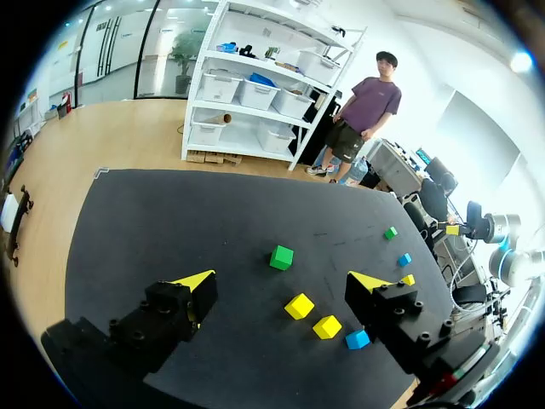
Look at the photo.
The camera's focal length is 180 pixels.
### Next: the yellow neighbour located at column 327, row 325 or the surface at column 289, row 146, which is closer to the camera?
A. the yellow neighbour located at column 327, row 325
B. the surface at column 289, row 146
A. the yellow neighbour located at column 327, row 325

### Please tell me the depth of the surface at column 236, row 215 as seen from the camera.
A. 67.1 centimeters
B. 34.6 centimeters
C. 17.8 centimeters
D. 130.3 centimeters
B. 34.6 centimeters

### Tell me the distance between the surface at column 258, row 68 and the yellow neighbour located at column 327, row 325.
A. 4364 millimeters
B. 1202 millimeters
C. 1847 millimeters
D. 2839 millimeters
C. 1847 millimeters

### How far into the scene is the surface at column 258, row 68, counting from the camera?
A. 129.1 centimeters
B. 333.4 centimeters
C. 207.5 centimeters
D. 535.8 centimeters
A. 129.1 centimeters

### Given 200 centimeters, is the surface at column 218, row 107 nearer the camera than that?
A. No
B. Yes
B. Yes

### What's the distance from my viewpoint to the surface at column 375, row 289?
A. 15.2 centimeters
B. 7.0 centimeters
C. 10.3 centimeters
B. 7.0 centimeters

